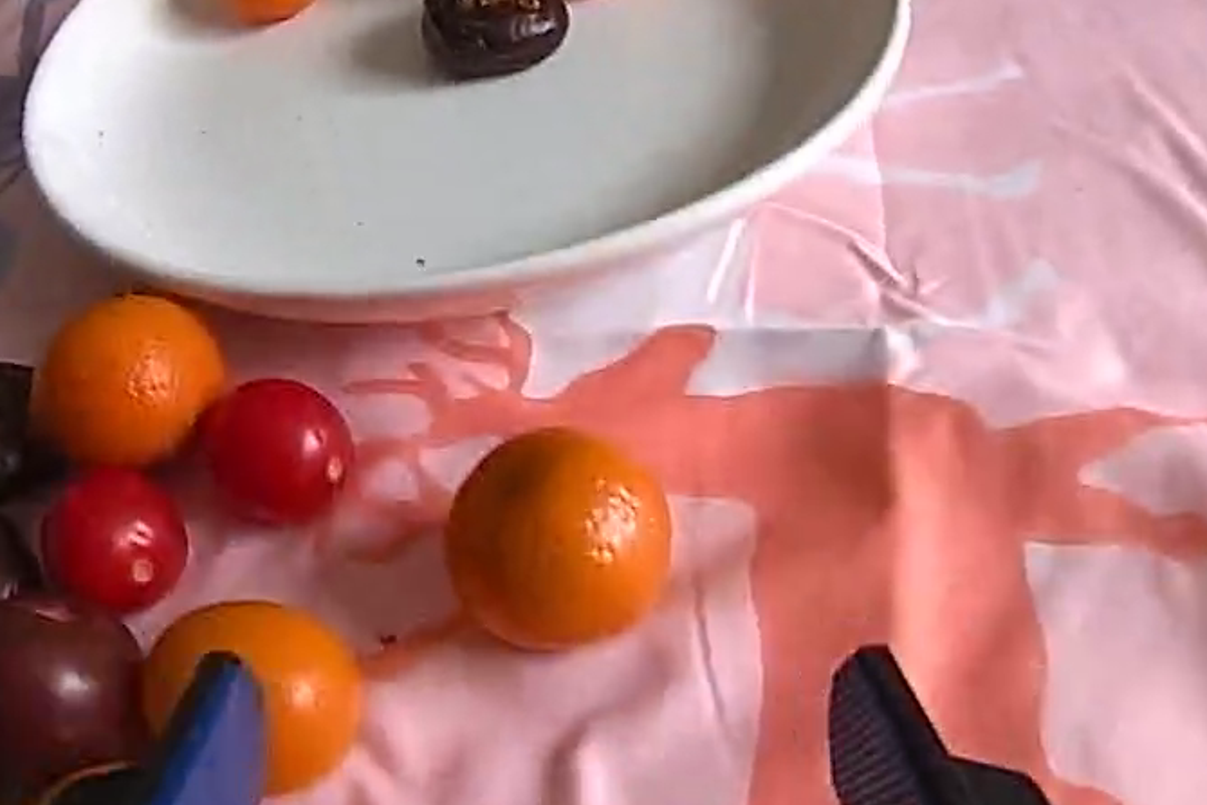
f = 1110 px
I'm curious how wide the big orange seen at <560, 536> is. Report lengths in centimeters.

That'd be about 4.0 cm.

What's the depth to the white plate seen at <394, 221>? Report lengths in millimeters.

Roughly 279 mm from the viewpoint.

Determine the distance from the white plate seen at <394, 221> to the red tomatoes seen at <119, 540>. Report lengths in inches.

They're about 4.4 in apart.

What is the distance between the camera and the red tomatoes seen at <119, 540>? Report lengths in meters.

Close to 0.206 m.

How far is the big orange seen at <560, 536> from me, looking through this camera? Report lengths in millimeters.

About 183 mm from the camera.

